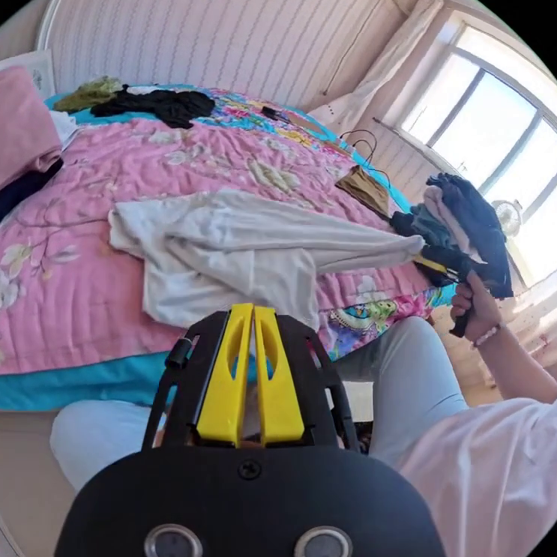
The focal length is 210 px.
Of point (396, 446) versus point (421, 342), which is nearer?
point (396, 446)

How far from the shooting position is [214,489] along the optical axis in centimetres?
3.3

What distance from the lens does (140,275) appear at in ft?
1.009

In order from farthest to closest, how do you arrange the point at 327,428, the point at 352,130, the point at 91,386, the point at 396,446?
1. the point at 352,130
2. the point at 396,446
3. the point at 91,386
4. the point at 327,428

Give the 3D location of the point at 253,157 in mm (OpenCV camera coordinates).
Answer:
(-84, -465, 738)

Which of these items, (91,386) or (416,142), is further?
(416,142)

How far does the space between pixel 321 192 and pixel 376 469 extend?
825 millimetres

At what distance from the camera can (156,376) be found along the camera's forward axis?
0.878ft

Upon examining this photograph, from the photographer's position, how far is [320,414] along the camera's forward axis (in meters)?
0.062

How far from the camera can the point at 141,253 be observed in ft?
1.048

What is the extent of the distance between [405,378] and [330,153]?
1.383 metres

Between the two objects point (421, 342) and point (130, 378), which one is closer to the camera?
point (130, 378)

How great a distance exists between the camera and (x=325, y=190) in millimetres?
792

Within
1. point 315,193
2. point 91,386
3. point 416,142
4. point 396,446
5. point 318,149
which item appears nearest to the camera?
point 91,386

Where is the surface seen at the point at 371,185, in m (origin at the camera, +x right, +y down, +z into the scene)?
(0.513, -0.516, 1.058)

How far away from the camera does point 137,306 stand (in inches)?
10.99

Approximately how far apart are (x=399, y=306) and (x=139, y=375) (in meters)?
0.684

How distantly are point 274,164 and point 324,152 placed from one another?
0.685 meters

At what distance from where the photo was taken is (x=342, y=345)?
470mm

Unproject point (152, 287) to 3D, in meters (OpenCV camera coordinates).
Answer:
(-0.188, 0.010, 0.282)

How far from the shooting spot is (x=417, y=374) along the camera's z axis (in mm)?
408

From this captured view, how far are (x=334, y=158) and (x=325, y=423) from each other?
4.845ft

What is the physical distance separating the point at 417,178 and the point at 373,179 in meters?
1.158
